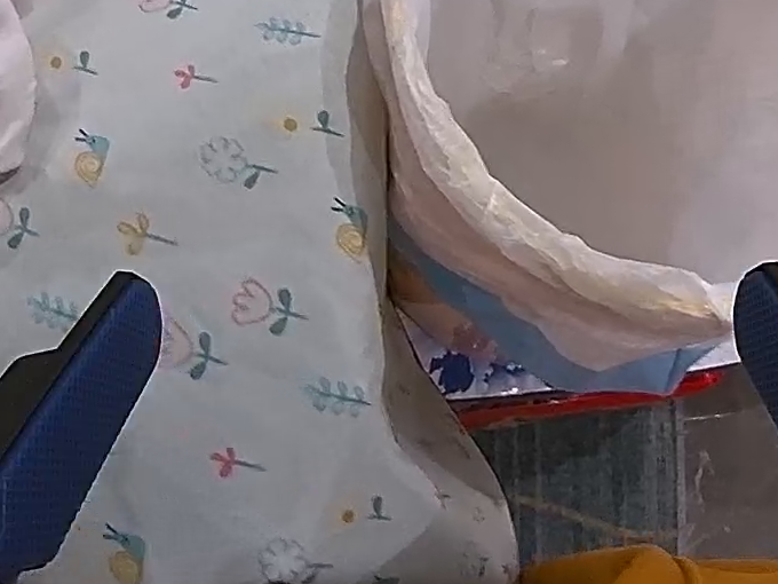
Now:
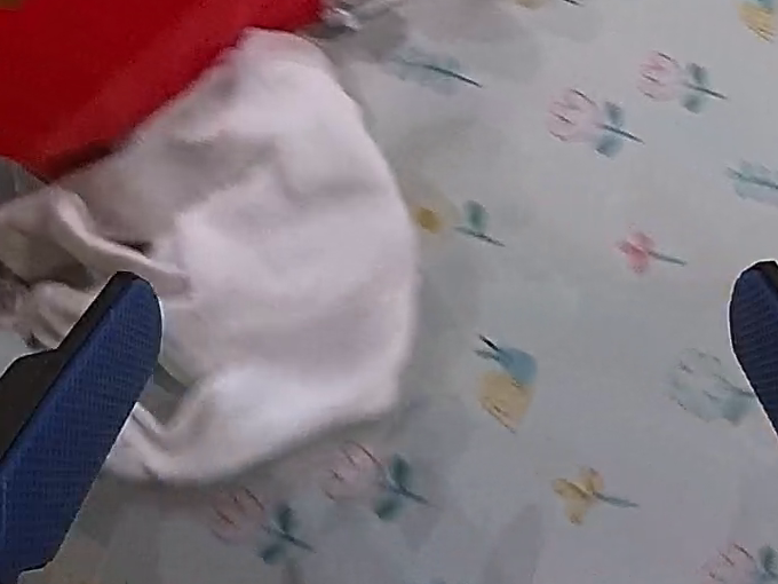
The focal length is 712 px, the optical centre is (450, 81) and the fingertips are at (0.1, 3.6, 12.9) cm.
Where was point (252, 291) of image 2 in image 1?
out of view
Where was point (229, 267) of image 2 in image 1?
out of view
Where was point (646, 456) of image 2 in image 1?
[181, 207]
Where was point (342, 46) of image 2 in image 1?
out of view
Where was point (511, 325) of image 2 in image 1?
[98, 122]
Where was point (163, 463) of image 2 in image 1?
out of view
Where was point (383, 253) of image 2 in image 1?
[10, 61]
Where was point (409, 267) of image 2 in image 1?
[28, 73]
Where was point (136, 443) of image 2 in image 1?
out of view
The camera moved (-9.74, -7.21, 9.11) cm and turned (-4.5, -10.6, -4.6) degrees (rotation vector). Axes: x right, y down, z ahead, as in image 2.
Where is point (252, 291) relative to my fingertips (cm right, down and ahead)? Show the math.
Same point in image 1: out of view, so can't triangulate
Estimated depth: about 14.0 cm
Right of the camera: about -4.1 cm
Down from the camera: about 4.4 cm
Offset = (right, down, depth) - fingertips = (-4.1, 4.4, 14.0) - (0.1, 3.6, 12.9) = (-4.2, 0.8, 1.1) cm
Between the fingers? maybe
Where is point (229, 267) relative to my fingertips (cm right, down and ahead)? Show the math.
Same point in image 1: out of view, so can't triangulate
Estimated depth: about 14.0 cm
Right of the camera: about -4.6 cm
Down from the camera: about 3.9 cm
Offset = (right, down, depth) - fingertips = (-4.6, 3.9, 14.0) - (0.1, 3.6, 12.9) = (-4.7, 0.3, 1.1) cm
Between the fingers? maybe
